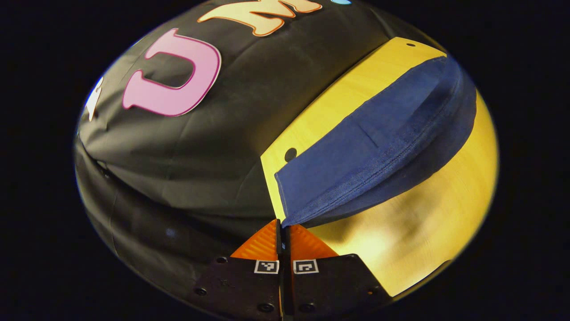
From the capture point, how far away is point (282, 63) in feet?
1.061

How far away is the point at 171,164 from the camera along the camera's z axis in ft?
1.346

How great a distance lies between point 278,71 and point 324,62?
0.176 meters

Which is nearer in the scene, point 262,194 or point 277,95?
point 277,95

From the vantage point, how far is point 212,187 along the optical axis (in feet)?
1.917

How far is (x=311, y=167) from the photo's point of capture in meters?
0.376

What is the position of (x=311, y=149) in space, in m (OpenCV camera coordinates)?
(0.078, -0.045, 0.401)

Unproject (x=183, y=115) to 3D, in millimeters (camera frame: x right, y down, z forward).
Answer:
(-293, -156, 316)

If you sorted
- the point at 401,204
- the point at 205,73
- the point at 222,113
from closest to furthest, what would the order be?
the point at 401,204
the point at 205,73
the point at 222,113

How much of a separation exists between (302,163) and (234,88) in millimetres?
318

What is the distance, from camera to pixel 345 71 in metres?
0.411

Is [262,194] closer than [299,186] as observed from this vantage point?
No

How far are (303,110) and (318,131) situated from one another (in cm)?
14.4

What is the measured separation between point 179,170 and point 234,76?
43.2 cm

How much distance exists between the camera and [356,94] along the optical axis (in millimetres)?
352

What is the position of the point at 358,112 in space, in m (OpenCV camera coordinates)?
(0.191, -0.148, 0.313)

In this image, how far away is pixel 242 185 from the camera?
65.1 centimetres

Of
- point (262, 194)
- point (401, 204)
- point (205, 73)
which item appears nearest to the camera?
point (401, 204)

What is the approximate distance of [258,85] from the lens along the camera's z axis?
1.169 ft

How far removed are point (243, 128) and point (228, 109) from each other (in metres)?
0.093

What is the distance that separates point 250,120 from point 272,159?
188 millimetres

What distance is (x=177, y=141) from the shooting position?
362 millimetres

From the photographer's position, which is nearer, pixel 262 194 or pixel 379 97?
pixel 379 97
